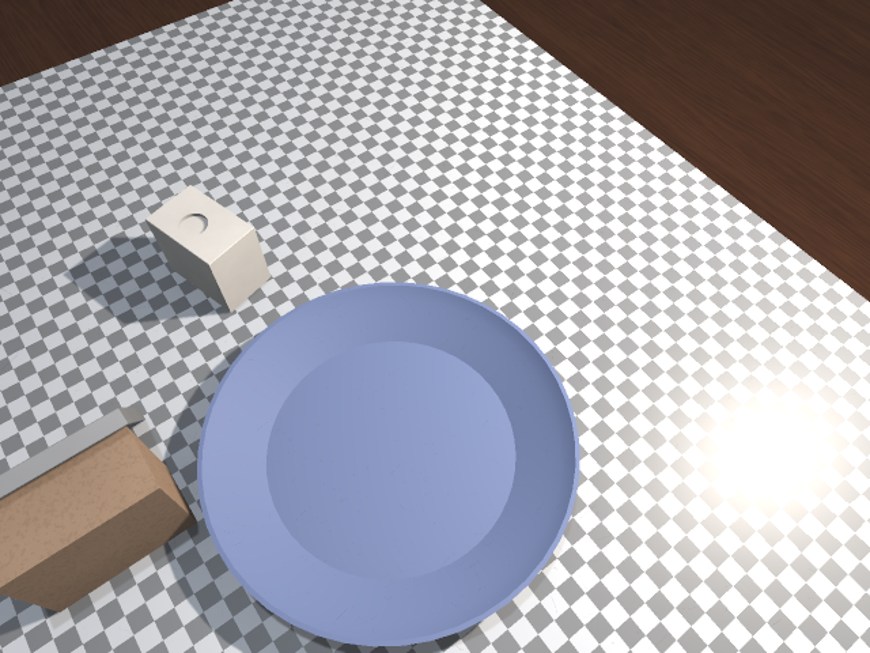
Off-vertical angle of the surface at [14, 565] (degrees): 90
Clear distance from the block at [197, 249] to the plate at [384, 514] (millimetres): 52
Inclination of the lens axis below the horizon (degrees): 58
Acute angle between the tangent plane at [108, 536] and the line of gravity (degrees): 0
